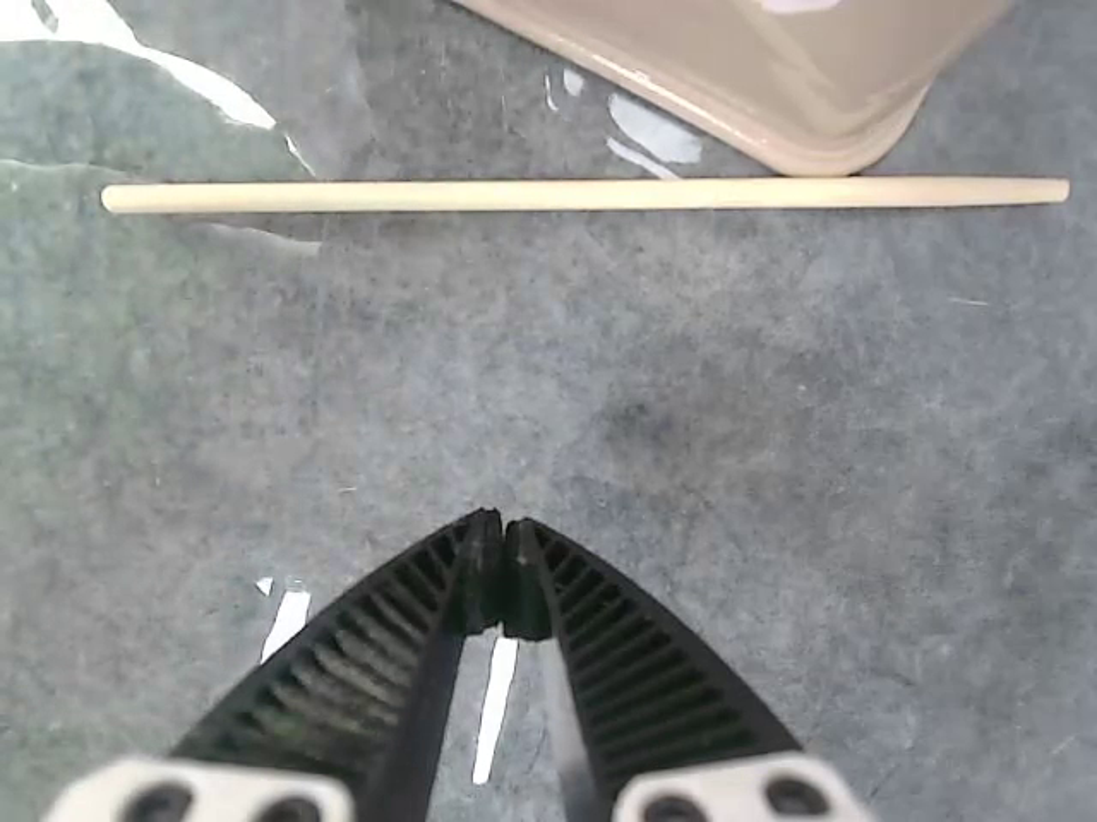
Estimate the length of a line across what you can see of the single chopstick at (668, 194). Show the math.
Real span ≈ 19.7 cm
Endpoints: (101, 199), (1068, 191)
Span in the image = sqrt((1068 - 101)^2 + (199 - 191)^2) = 967 px
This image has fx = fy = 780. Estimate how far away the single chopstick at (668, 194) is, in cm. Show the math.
Depth = focal length * real span / span in the image = 780 * 19.7 / 967 = 15.9 cm
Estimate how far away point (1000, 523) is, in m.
0.154
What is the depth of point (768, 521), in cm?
15.8
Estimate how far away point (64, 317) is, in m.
0.172
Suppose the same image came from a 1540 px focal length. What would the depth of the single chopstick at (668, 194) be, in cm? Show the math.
Depth = focal length * real span / span in the image = 1540 * 19.7 / 967 = 31.4 cm
